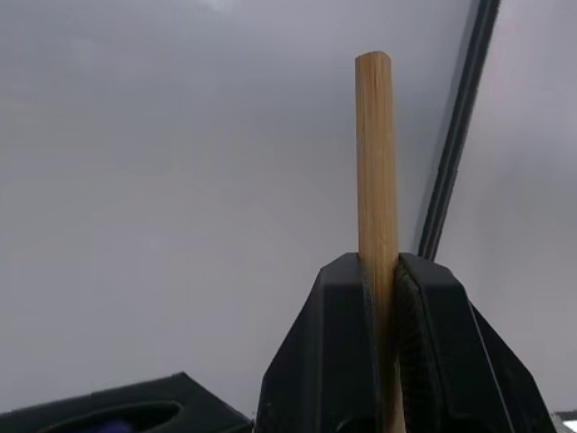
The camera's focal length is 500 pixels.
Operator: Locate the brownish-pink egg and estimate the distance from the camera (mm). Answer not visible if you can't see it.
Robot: not visible
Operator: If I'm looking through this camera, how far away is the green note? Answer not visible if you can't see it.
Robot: not visible
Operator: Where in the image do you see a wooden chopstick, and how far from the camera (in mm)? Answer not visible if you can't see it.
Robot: (375,143), 101 mm
